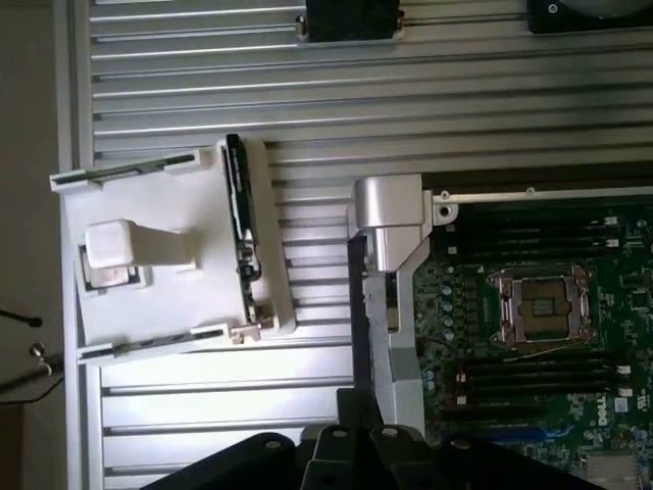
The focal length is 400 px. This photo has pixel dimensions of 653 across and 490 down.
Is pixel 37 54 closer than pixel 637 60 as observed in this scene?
No

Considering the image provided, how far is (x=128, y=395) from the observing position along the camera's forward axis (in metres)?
0.403

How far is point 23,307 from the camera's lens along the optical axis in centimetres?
128.6

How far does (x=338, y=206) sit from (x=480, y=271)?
0.492ft

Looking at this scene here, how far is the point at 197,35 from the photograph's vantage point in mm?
415

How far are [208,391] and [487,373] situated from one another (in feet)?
0.889

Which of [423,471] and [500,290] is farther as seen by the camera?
[500,290]

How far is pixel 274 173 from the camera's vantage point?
409 mm

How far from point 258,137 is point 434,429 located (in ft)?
1.092

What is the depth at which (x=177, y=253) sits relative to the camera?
362mm

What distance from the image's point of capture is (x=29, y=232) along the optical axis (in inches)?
51.19

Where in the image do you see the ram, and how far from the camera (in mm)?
[541, 246], 378 mm

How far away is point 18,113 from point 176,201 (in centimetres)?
133.4

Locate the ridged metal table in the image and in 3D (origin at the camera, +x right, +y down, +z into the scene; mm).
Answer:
(407, 92), at (83, -160, 406)

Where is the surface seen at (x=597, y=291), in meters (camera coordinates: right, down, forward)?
(0.258, 0.040, 0.378)

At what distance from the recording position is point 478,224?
14.93 inches

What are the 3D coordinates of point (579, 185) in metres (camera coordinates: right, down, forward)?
(0.147, -0.037, 0.230)

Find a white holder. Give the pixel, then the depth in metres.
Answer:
[163, 297], 0.395 metres

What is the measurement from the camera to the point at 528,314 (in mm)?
376
